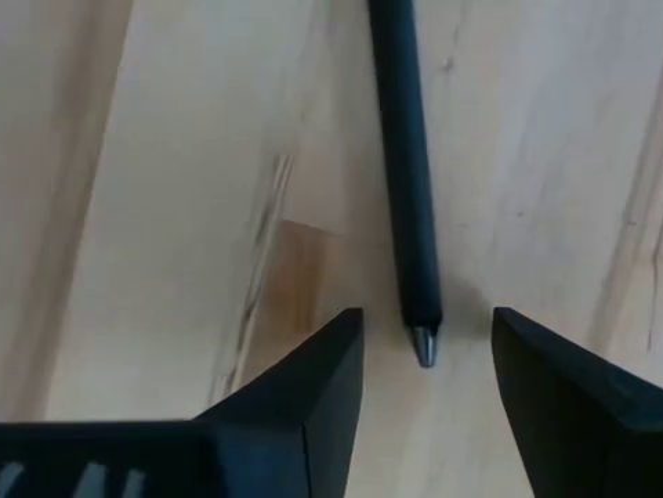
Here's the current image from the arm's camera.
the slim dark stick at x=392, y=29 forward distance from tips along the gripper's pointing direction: 15 millimeters
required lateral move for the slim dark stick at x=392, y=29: left
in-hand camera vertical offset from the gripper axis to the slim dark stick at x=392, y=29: 67 millimeters up
